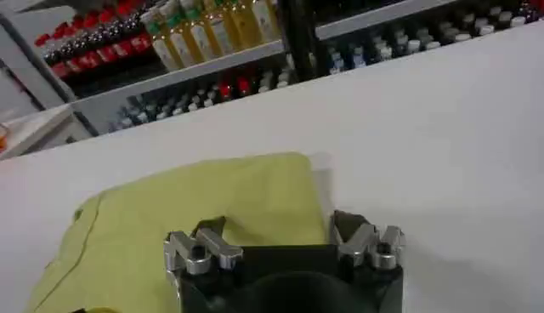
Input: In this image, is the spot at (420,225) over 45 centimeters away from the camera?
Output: Nope
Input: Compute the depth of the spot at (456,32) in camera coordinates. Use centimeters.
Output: Roughly 86 centimeters
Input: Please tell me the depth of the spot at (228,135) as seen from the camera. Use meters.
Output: Roughly 0.38 meters
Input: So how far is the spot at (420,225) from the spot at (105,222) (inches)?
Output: Roughly 12 inches
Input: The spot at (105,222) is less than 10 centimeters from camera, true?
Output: Nope
